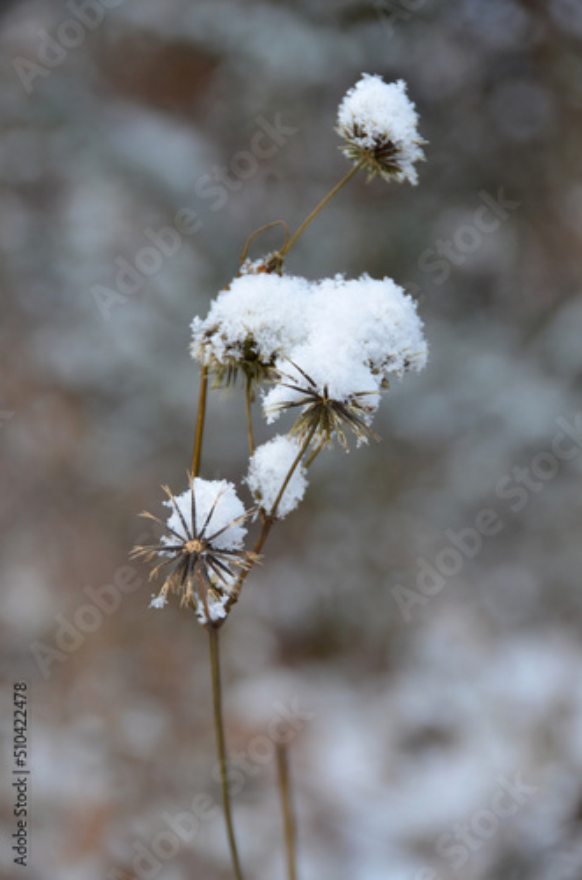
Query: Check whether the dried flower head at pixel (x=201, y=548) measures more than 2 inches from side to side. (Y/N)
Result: N
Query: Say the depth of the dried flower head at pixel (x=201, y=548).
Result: approximately 6.7 inches
